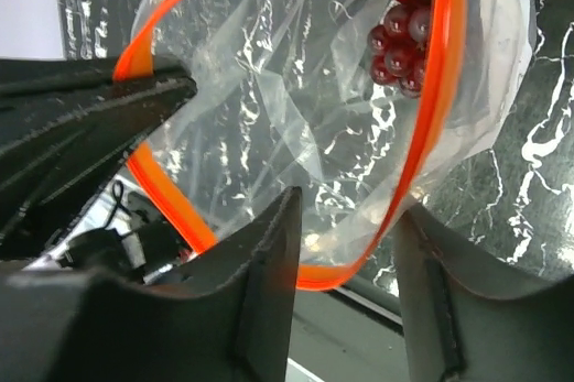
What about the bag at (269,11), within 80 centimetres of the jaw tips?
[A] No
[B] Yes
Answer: B
